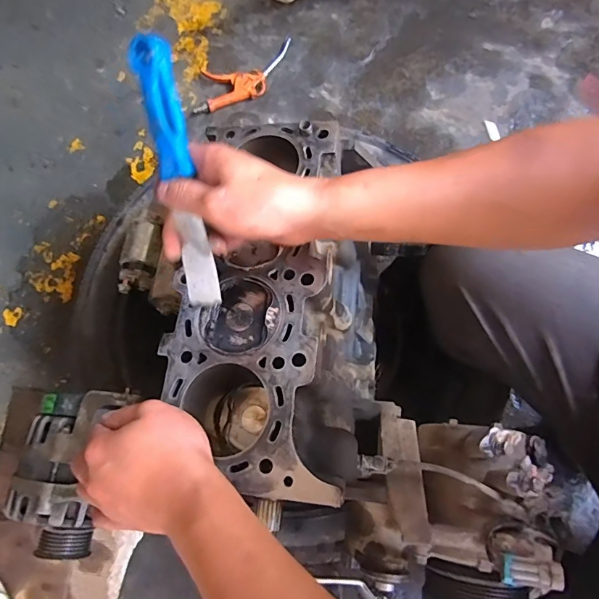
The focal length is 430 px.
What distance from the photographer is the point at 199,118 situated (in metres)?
0.835

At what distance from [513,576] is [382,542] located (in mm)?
117

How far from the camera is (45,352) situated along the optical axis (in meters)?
0.744

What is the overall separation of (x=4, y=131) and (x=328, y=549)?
95.3cm

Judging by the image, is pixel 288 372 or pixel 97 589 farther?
pixel 97 589

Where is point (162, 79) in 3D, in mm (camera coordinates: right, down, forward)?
(-103, -166, 321)

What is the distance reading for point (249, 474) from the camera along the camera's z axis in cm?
32.5

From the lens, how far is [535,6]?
2.893 feet

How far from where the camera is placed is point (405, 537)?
411mm

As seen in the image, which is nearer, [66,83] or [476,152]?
[476,152]

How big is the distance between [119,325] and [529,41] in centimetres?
95.1

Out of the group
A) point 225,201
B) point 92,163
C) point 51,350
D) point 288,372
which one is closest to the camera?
point 225,201

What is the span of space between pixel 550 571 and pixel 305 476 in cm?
24.3

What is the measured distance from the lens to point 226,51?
86.9cm

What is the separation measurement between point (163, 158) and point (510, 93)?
0.782 m

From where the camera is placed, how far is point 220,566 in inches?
9.77

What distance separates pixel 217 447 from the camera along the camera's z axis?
42.6 cm

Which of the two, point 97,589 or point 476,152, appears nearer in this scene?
point 476,152

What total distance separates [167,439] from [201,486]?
4.7 cm

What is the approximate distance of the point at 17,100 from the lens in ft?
2.834

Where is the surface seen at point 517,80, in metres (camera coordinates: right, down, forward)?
(0.431, -0.434, 0.841)

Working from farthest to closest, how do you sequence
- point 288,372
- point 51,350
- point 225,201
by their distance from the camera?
1. point 51,350
2. point 288,372
3. point 225,201

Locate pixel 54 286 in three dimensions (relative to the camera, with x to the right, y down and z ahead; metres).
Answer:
(-0.446, -0.023, 0.776)
